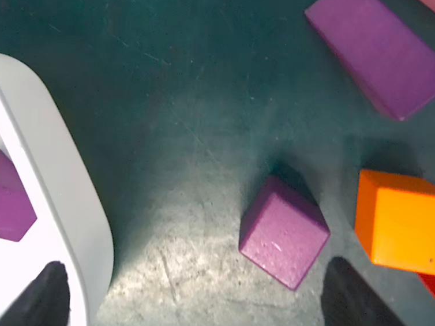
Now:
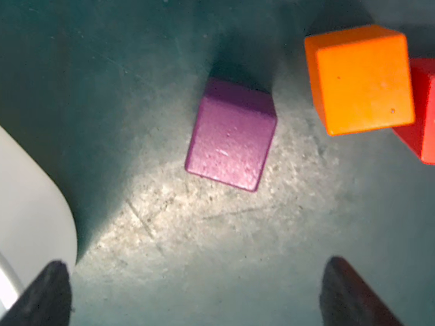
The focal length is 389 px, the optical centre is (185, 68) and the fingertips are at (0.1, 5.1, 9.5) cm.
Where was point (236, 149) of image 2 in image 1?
[289, 247]
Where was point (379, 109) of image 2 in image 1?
[419, 256]
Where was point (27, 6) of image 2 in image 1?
[136, 63]
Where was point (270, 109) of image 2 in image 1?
[322, 221]
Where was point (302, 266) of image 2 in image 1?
out of view
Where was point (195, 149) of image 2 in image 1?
[253, 235]
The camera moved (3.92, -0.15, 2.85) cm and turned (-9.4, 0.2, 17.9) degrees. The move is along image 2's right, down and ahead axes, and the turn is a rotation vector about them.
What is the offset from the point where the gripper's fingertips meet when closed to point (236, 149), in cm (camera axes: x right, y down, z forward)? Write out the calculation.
Match in image 1: (289, 247)
Lens distortion: small
Corrected for the turn = (289, 247) rotated by (9.4, -0.2, -17.9) degrees = (320, 138)
Parallax in x = 320 - 236 = 84 px
Pixels from centre = 320 - 185 = 135 px
Depth = (focal length * move right - pixels from centre * move ahead) / parallax = (389 * 3.92 - 135 * 2.85) / 84 = (1524.88 - 384.75) / 84 = 1140.13 / 84 = 13.6 cm
Right of the camera ≈ 1.8 cm
Down from the camera ≈ 2.6 cm
From the fingertips = (right, down, depth) - fingertips = (1.8, 2.6, 13.6) - (0.1, 5.1, 9.5) = (1.7, -2.5, 4.1) cm
Between the fingers? no
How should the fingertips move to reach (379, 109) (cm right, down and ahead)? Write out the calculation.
Match in image 1: (419, 256)
Lens distortion: small
Corrected for the turn = (419, 256) rotated by (9.4, -0.2, -17.9) degrees = (441, 108)
Parallax in x = 441 - 379 = 62 px
Pixels from centre = 441 - 185 = 256 px
Depth = (focal length * move right - pixels from centre * move ahead) / parallax = (389 * 3.92 - 256 * 2.85) / 62 = (1524.88 - 729.6) / 62 = 795.28 / 62 = 12.8 cm
Right of the camera = (x - centre x) * depth / focal length = (379 - 185) * 12.8 / 389 = 6.4 cm
Down from the camera = (y - centre y) * depth / focal length = (109 - 68) * 12.8 / 389 = 1.3 cm
From the fingertips = (right, down, depth) - fingertips = (6.4, 1.3, 12.8) - (0.1, 5.1, 9.5) = (6.3, -3.8, 3.3) cm
Between the fingers? no
